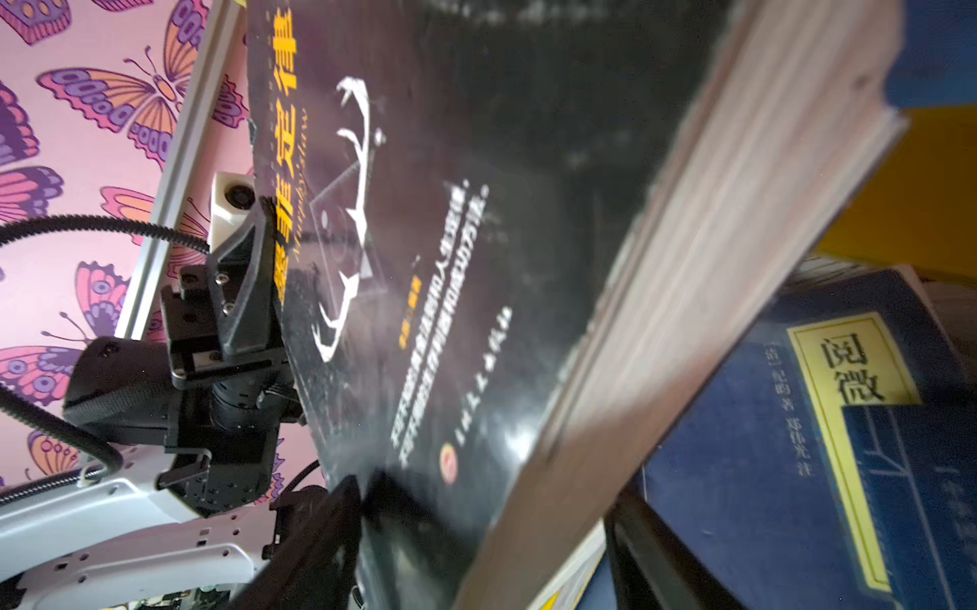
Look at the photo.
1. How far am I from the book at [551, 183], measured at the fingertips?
8.3cm, roughly.
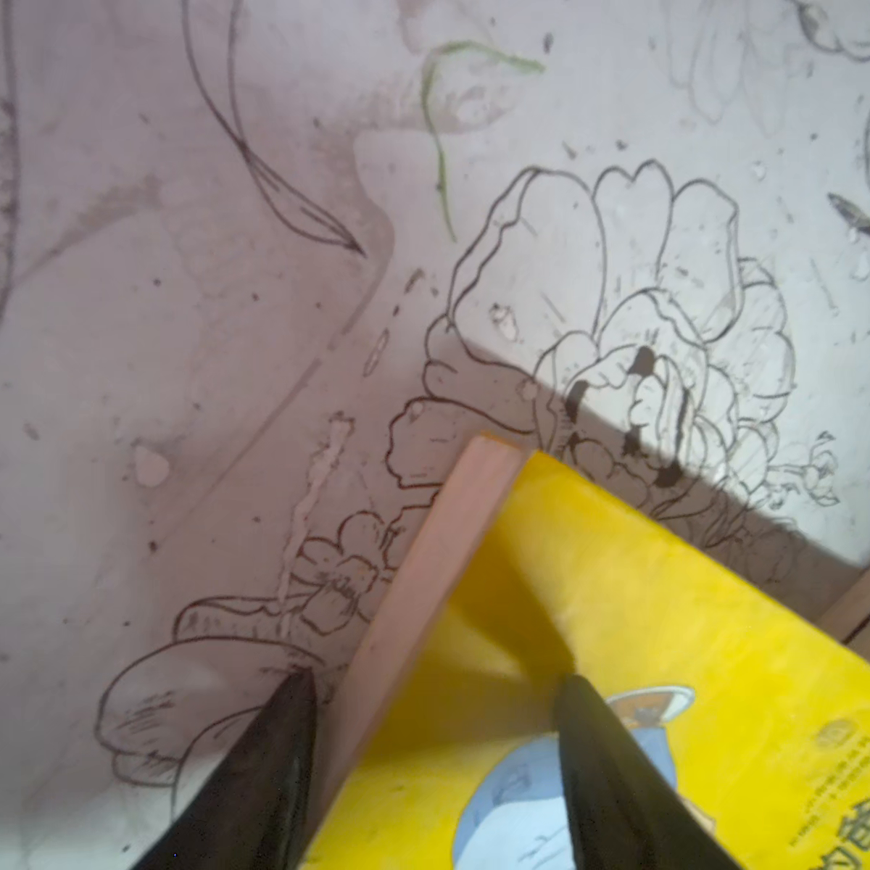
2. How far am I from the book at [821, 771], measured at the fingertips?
9.9cm, roughly.
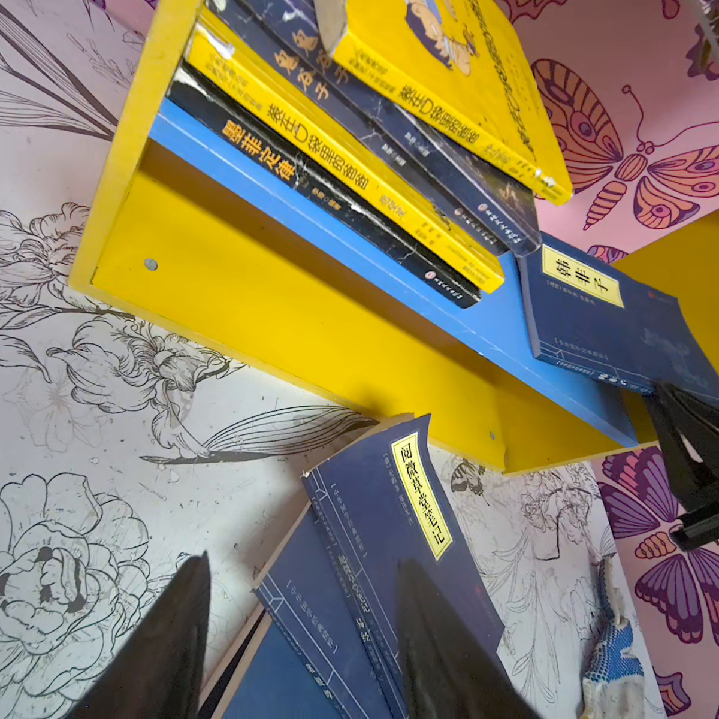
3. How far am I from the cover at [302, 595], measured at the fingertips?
17.6cm, roughly.
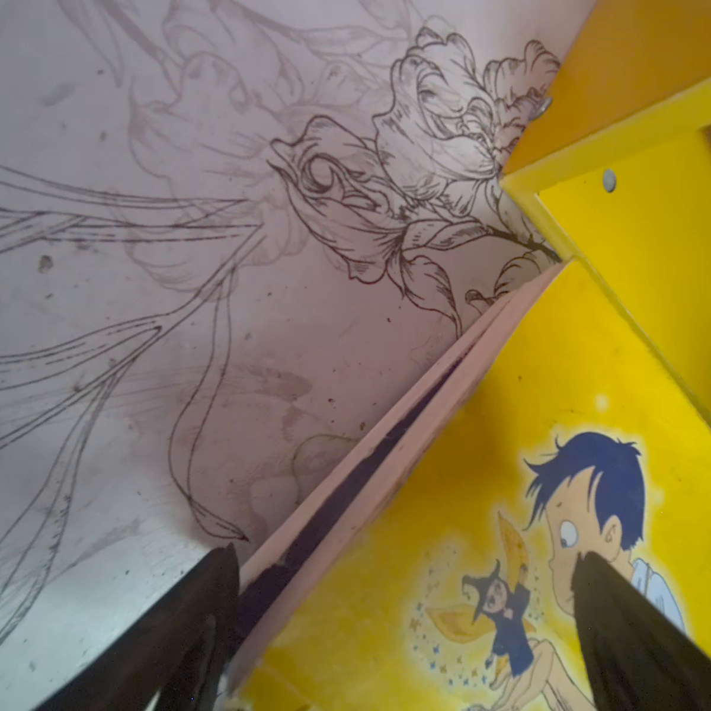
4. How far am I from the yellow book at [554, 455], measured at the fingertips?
5.8cm, roughly.
